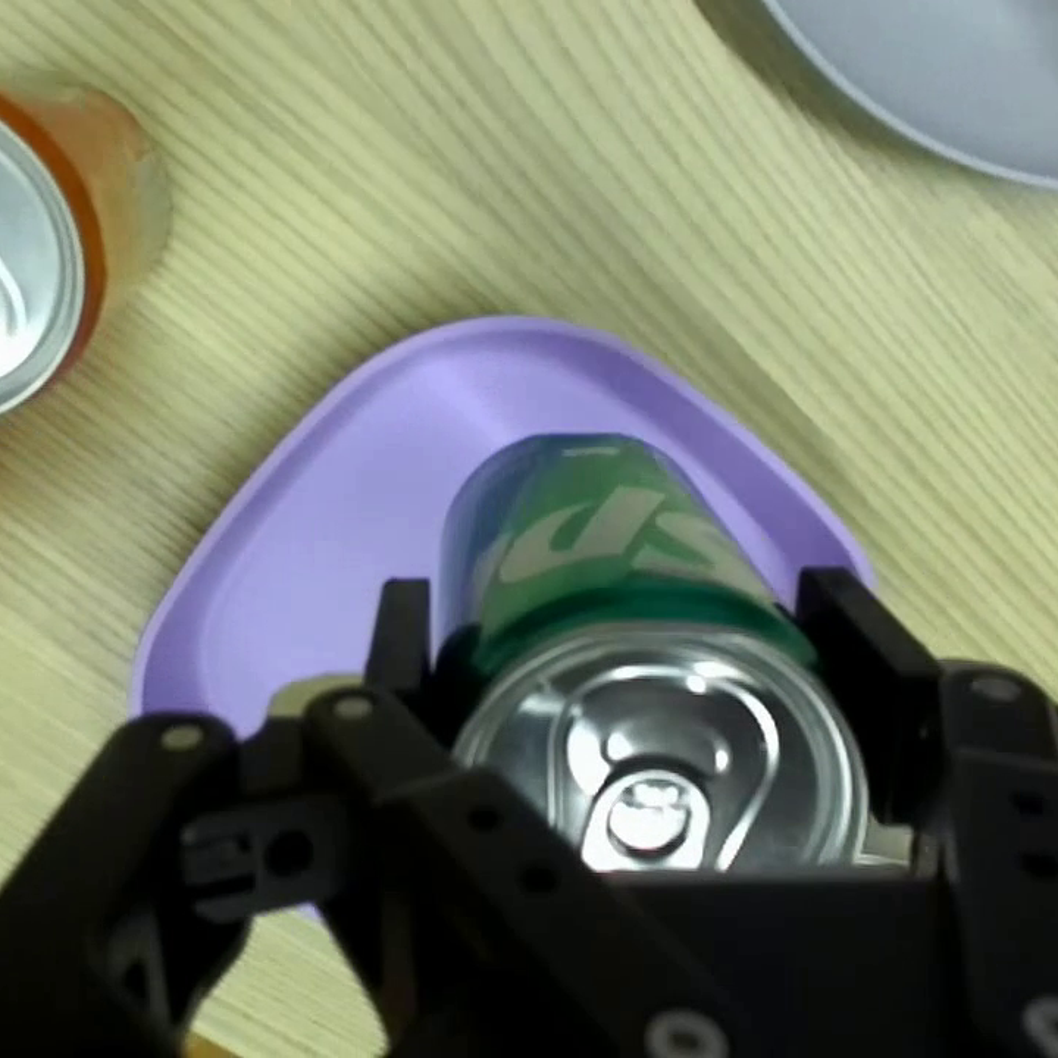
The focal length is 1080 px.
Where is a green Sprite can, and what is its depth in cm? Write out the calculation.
Position in the image: (660, 725)
Edge pixels: (465, 671), (805, 639)
Span in the image = √((805 - 465)² + (671 - 639)²) = 342 px
Actual span ≈ 4.4 cm
Distance = focal length · actual span / span in the image = 1080 · 4.4 / 342 = 13.9 cm
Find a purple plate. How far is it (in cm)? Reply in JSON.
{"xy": [326, 526], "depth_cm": 29.9}
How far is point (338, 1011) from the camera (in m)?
0.36
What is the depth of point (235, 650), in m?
0.31
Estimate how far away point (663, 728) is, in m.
0.14
